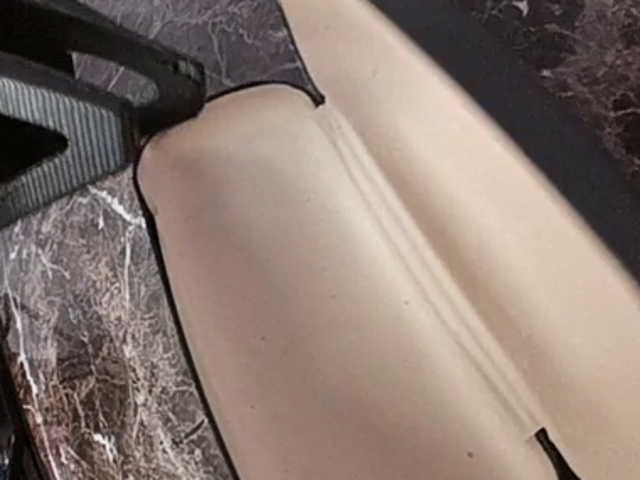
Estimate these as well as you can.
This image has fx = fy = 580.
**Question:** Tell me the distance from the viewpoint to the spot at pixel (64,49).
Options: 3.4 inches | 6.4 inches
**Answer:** 6.4 inches

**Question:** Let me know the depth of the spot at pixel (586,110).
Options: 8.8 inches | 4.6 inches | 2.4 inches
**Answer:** 4.6 inches

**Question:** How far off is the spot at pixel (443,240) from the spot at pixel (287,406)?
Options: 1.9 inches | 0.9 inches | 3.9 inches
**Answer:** 1.9 inches

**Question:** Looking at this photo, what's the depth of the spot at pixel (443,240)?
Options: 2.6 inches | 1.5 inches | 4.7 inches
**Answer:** 4.7 inches

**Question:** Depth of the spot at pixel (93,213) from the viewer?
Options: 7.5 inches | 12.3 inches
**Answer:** 12.3 inches

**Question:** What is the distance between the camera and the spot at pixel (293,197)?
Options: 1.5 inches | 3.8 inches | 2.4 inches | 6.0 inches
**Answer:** 6.0 inches

